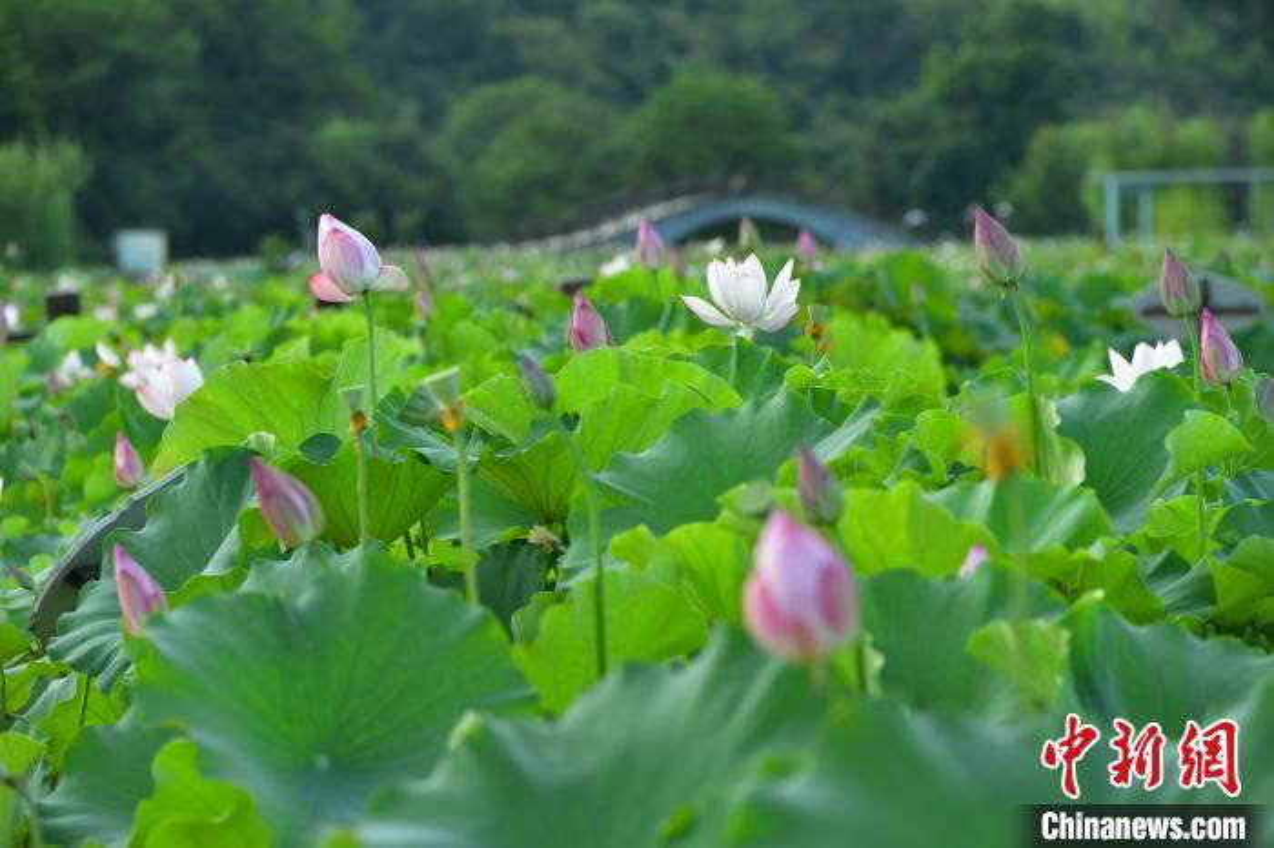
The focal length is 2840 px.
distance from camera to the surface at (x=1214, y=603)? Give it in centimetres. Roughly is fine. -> 434 cm
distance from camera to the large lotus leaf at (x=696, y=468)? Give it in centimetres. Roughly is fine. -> 438 cm
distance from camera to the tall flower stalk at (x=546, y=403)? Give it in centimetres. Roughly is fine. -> 433 cm
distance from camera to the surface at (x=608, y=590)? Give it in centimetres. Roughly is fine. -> 428 cm
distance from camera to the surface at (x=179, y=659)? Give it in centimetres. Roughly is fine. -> 427 cm
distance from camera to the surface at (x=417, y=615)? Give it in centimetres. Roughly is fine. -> 428 cm
